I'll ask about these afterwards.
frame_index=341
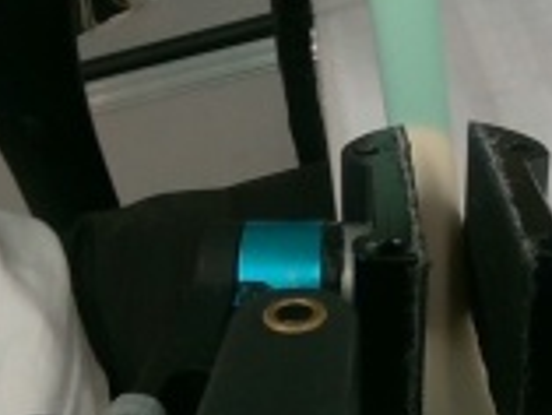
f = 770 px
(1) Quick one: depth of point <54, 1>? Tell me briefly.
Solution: Looking through the camera, point <54, 1> is about 43.8 cm away.
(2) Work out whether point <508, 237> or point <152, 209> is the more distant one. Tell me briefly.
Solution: Comparing point <508, 237> with point <152, 209>, the object at greater depth is point <152, 209>.
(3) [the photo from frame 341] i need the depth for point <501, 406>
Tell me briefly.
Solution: Relative to the camera, point <501, 406> sits at a depth of 7.8 cm.
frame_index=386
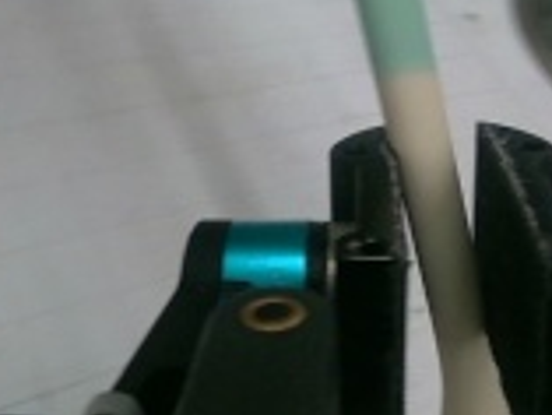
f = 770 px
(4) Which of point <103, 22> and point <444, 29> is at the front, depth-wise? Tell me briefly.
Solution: Of point <103, 22> and point <444, 29>, the camera is closer to point <103, 22>.
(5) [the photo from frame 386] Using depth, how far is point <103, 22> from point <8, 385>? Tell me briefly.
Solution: The straight-line distance between point <103, 22> and point <8, 385> is 12.7 cm.
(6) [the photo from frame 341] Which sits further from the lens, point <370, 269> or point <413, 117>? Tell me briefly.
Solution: Looking at point <413, 117> and point <370, 269>, the one further back is point <413, 117>.
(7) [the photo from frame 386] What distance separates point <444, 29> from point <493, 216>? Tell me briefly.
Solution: The estimated distance from point <493, 216> to point <444, 29> is 23.2 cm.
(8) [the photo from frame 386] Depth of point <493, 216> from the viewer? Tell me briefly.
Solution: From where the picture was taken, point <493, 216> is about 9.5 cm away.
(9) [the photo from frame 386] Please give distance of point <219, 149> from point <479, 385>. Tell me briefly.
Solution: A straight line from point <219, 149> to point <479, 385> would be 14.9 cm long.
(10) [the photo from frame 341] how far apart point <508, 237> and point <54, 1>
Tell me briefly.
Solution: Measured in 3D, the distance from point <508, 237> to point <54, 1> is 40.7 cm.
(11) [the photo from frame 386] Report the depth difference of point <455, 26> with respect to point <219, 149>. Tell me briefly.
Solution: The depth of point <455, 26> exceeds that of point <219, 149> by 7.3 cm.
